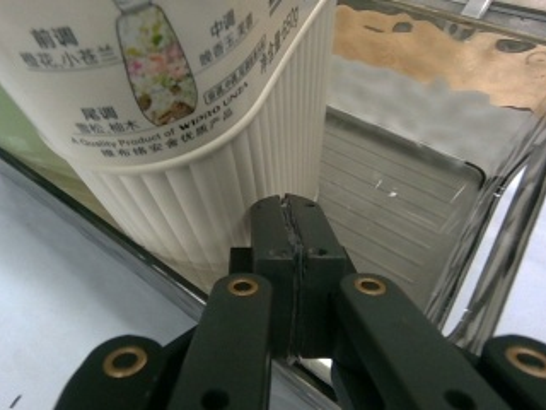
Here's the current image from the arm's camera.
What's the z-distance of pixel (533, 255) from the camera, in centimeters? Approx. 18.1 cm
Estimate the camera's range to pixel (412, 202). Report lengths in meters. Approx. 0.197 m
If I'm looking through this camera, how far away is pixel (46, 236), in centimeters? Approx. 19.6 cm
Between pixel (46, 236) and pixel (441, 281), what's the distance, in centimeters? Approx. 20.3 cm
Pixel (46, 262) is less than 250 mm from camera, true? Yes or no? Yes
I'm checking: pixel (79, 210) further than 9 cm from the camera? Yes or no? Yes
